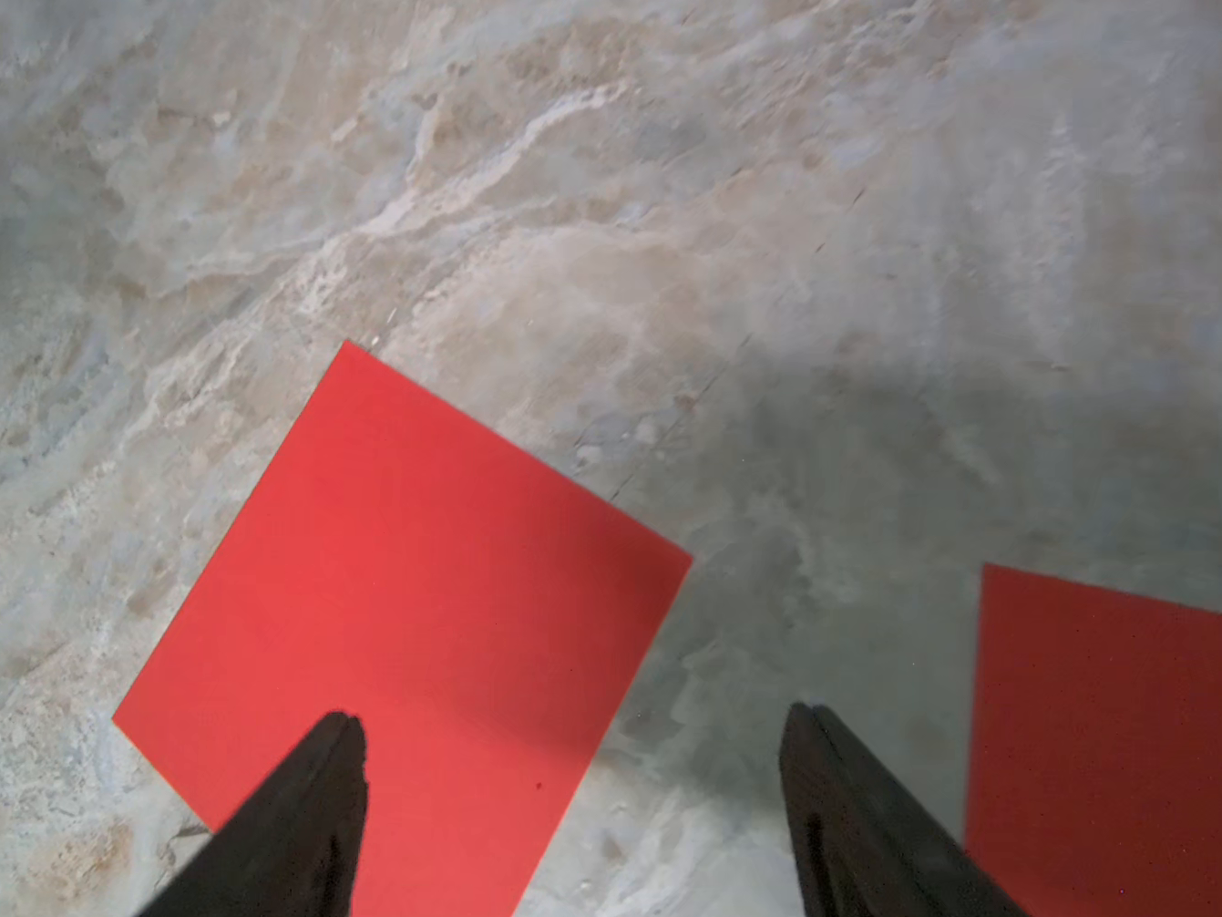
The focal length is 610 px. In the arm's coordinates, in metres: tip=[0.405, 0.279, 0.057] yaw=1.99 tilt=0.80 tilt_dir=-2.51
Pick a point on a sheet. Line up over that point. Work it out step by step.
Sheet: pixel (412, 603)
Spot straight below the gripper: (616, 708)
Gap right in the image ≈ -0.055 m
Gap up in the image ≈ 0.022 m
Image right, in the arm's axes = (cos(yaw), sin(yaw)) = (cos(1.99), sin(1.99)) = (-0.407, 0.913)
Image up, in the arm's axes = (-sin(yaw), cos(yaw)) = (-0.913, -0.407)
Move = gap right · image right + gap up · image up = -0.055 · (-0.407, 0.913) + 0.022 · (-0.913, -0.407) = (0.002, -0.059) m
New position = tip + move = (0.405, 0.279) + (0.002, -0.059) = (0.407, 0.220) m
Length of the move = √(0.002² + (-0.059)²) = 0.059 m
Already lined up (within 0.02 m)? 0.059 ≥ 0.02, so no
